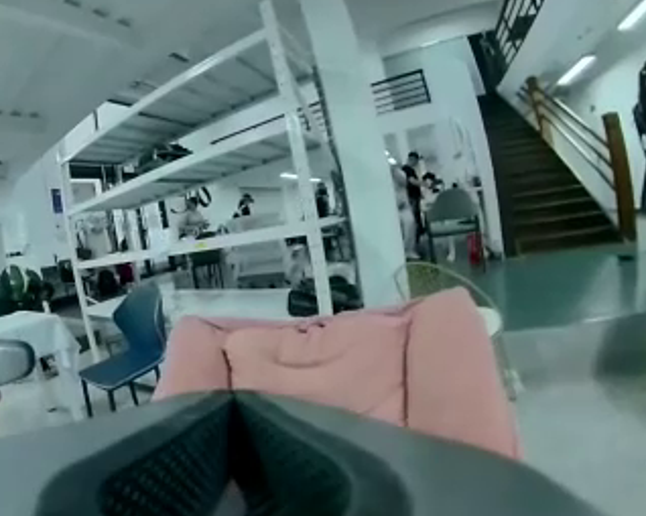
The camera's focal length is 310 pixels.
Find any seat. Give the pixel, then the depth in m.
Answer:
338,352, 0.6 meters
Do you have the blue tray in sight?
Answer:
no
